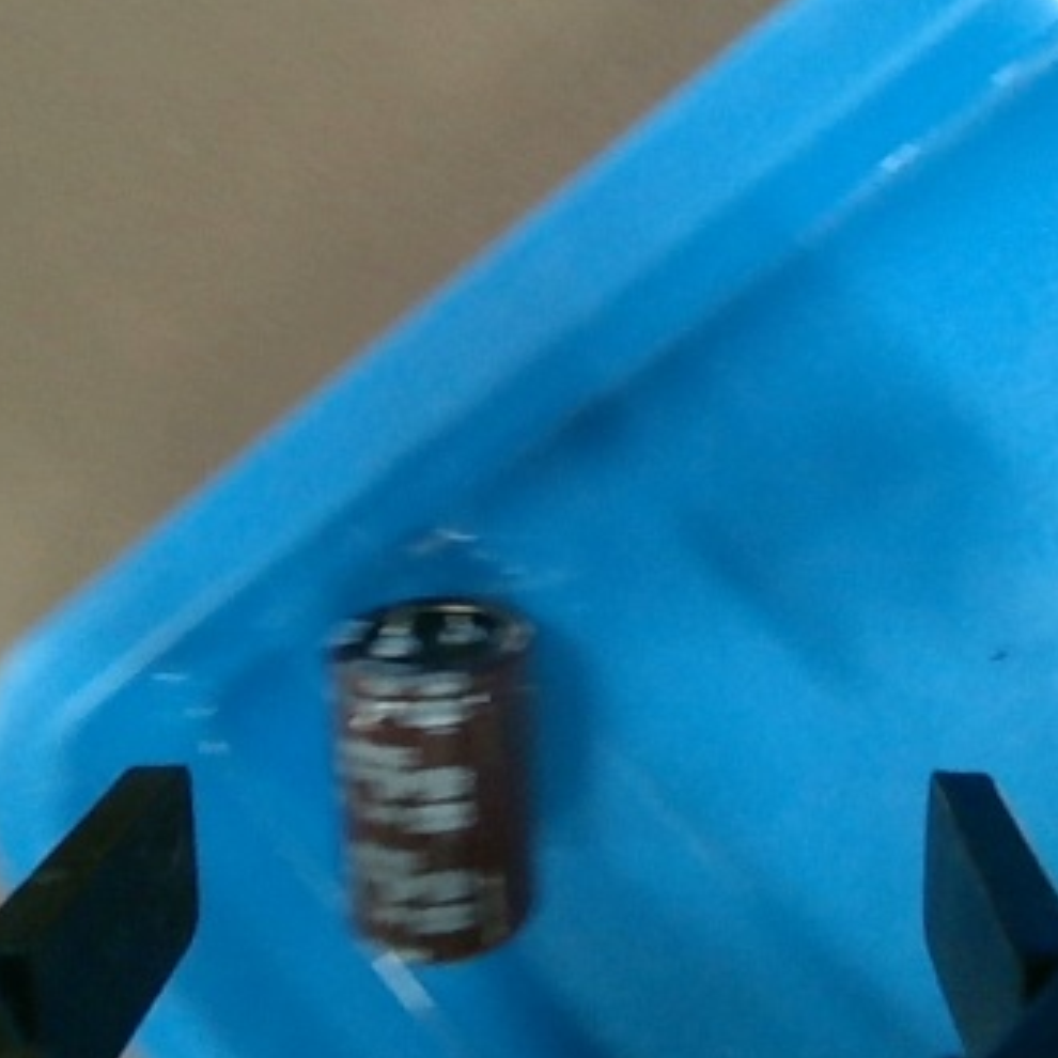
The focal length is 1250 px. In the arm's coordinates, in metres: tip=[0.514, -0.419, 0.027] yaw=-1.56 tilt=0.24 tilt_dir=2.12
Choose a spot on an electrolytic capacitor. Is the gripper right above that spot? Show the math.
Electrolytic capacitor: pixel (431, 777)
Where the gripper would land: (612, 728)
Offset right in the picture ~ -0.018 m
Offset up in the picture ~ 0.006 m (measured in the arm's xy plane; from this camera angle, the point appears below the landing spot)
Picture right, in the arm's axes = (cos(yaw), sin(yaw)) = (cos(-1.56), sin(-1.56)) = (0.011, -1.000)
Picture up, in the arm's axes = (-sin(yaw), cos(yaw)) = (1.000, 0.011)
Move = offset right * picture right + offset up * picture up = -0.018 * (0.011, -1.000) + 0.006 * (1.000, 0.011) = (0.006, 0.018) m
New position = tip + move = (0.514, -0.419) + (0.006, 0.018) = (0.520, -0.401) m
Distance to move = sqrt(0.006**2 + 0.018**2) = 0.019 m
Lined up (within 0.02 m)? 0.019 < 0.02, so yes
